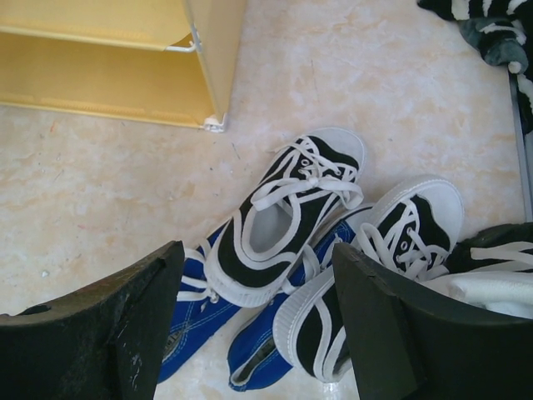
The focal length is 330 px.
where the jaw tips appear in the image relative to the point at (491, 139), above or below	Below
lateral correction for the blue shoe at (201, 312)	Left
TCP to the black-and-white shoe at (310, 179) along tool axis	138 millimeters
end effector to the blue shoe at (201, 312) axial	48 millimeters
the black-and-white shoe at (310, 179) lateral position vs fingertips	46 millimeters to the right
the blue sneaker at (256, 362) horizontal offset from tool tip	6 millimeters to the left
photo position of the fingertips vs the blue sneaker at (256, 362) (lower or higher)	Higher
